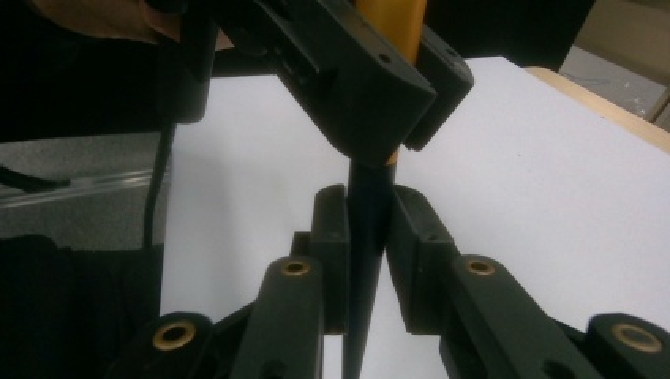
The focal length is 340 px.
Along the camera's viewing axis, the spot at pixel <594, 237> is 26.6cm out.
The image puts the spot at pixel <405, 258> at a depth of 8.0cm.
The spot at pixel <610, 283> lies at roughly 23.4cm from the camera.
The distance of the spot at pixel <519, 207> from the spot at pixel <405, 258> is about 25.0cm.
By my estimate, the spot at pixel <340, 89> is 7.0cm from the camera.
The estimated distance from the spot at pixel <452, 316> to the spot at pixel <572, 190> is 30.7cm.
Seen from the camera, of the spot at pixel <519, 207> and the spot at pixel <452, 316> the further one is the spot at pixel <519, 207>.
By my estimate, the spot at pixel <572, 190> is 30.8cm from the camera.
